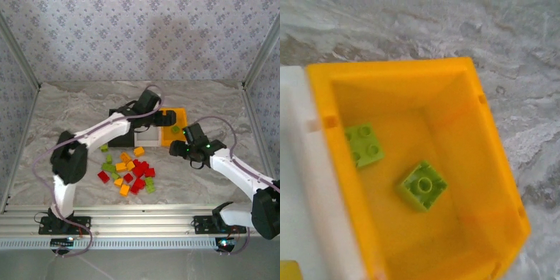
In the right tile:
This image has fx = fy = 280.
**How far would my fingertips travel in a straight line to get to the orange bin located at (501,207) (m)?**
0.133

